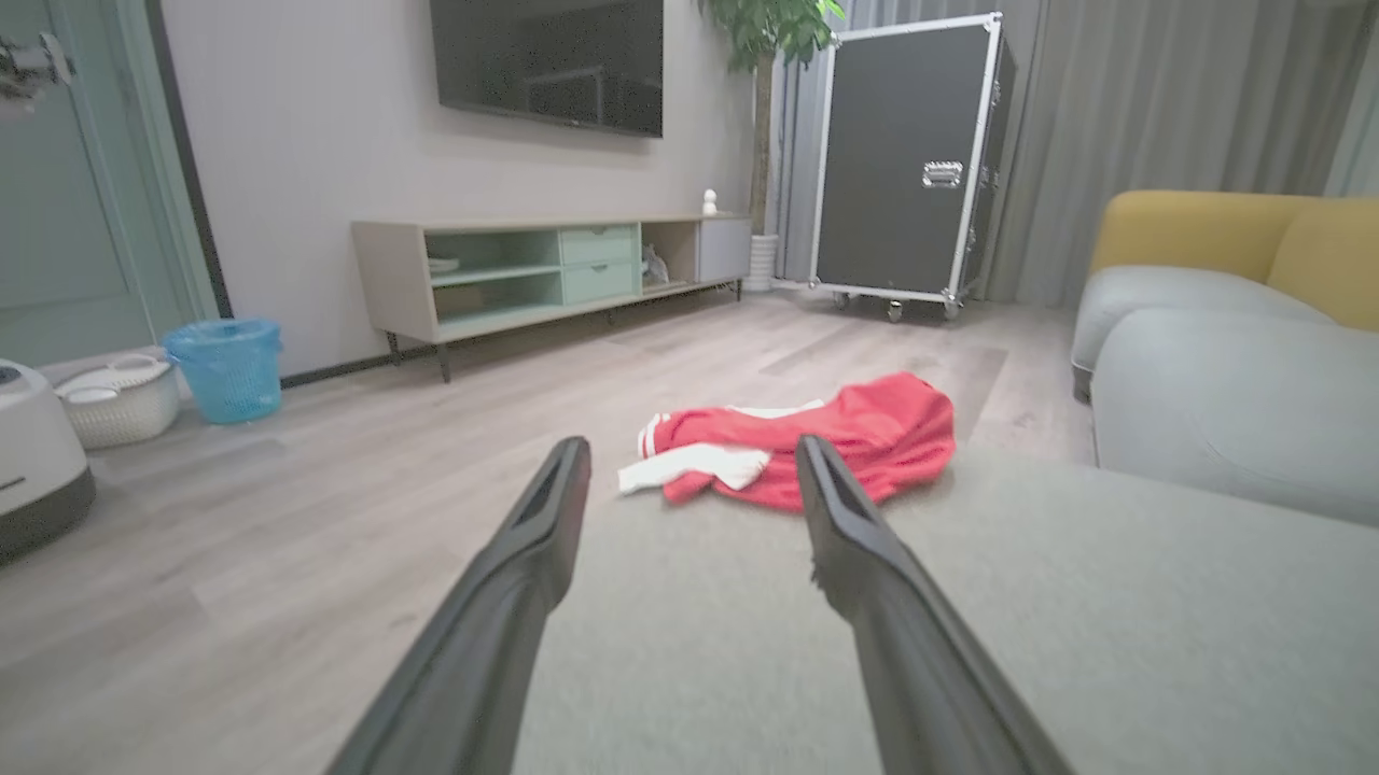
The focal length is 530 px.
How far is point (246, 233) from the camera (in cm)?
146.5
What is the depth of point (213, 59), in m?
1.30
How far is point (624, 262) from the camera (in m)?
2.27
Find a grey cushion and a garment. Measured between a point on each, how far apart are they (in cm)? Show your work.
Grey cushion: pixel (1233, 394), depth: about 67.5 cm
Garment: pixel (888, 416), depth: about 41.8 cm
Gap in the image plane: about 57.2 cm
Depth gap = 67.5 - 41.8 = 25.7 cm
Distance = sqrt(gap in the image plane^2 + depth gap^2) = sqrt(57.2^2 + 25.7^2) = 62.7 cm
